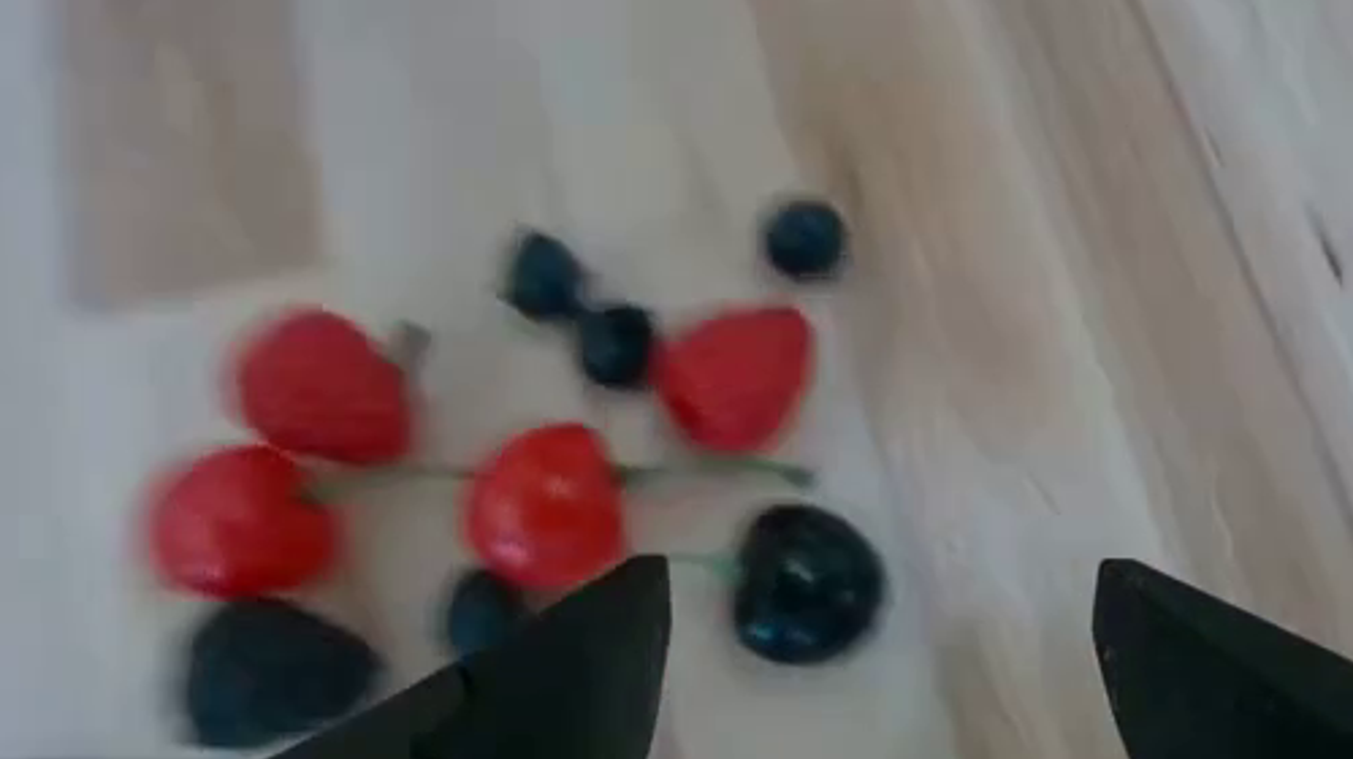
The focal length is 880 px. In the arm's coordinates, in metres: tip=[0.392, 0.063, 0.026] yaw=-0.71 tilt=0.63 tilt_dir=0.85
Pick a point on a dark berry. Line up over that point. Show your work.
Dark berry: at (806, 584)
Spot straight below the gripper: (874, 605)
Offset right in the picture ≈ -0.010 m
Offset up in the picture ≈ 0.003 m
Picture right, in the arm's axes = (cos(yaw), sin(yaw)) = (cos(-0.71), sin(-0.71)) = (0.758, -0.652)
Picture up, in the arm's axes = (-sin(yaw), cos(yaw)) = (0.652, 0.758)
Move = offset right * picture right + offset up * picture up = -0.010 * (0.758, -0.652) + 0.003 * (0.652, 0.758) = (-0.006, 0.009) m
Goal = tip + move = (0.392, 0.063) + (-0.006, 0.009) = (0.386, 0.072) m
Length of the move = sqrt((-0.006)^2 + 0.009^2) = 0.011 m
Lined up already (within 0.02 m)? 0.011 < 0.02, so yes
